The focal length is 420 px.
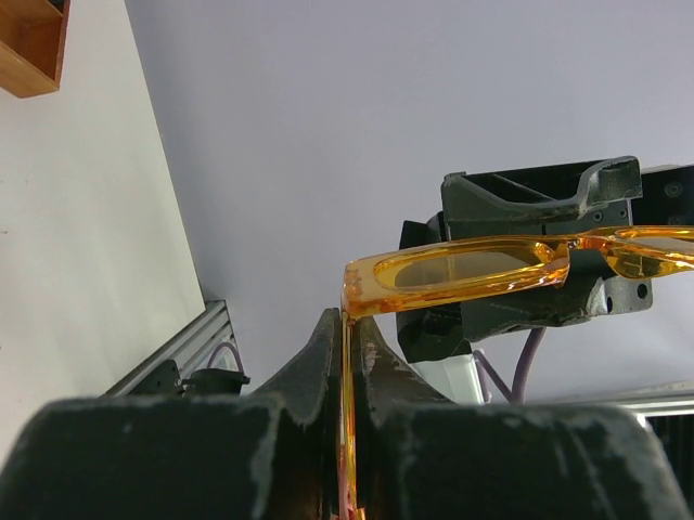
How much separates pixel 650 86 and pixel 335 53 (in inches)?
19.29

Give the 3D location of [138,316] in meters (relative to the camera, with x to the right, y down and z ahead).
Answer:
(-0.296, 0.079, 0.577)

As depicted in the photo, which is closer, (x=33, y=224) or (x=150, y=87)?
(x=33, y=224)

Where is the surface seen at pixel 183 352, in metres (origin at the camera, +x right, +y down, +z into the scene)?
(-0.267, 0.147, 0.661)

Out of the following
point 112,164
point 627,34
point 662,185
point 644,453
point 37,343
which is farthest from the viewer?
point 627,34

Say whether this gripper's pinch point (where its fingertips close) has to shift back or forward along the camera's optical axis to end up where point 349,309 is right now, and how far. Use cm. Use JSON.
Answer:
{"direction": "back", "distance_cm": 2.5}

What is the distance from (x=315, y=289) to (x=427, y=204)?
260 mm

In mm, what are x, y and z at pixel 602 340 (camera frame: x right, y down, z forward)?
(461, 151, 778)

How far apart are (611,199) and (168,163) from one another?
72.9cm

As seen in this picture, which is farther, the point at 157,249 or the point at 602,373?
the point at 602,373

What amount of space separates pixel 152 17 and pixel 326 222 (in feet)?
1.449

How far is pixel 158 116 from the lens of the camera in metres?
0.731

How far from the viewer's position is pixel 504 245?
0.471 ft

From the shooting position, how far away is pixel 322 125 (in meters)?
0.710

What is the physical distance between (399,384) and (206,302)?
783 mm

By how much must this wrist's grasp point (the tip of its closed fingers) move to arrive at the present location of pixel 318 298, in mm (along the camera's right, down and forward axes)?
(-64, 55, 651)

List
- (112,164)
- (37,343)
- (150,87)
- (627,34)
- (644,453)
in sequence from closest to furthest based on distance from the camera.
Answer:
1. (644,453)
2. (37,343)
3. (112,164)
4. (627,34)
5. (150,87)

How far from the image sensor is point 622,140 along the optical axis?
2.192ft

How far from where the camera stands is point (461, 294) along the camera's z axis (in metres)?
0.130

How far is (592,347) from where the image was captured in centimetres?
78.3

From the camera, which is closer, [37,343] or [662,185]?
[662,185]

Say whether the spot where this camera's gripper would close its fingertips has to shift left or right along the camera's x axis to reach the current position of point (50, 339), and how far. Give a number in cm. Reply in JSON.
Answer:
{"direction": "left", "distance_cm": 31.3}

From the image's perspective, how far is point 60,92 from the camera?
49.0 centimetres

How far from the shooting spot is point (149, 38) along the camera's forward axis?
2.283 feet

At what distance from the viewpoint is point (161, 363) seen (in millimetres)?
597

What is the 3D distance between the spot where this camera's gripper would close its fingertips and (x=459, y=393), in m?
0.305

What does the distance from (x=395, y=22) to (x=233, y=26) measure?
10.26 inches
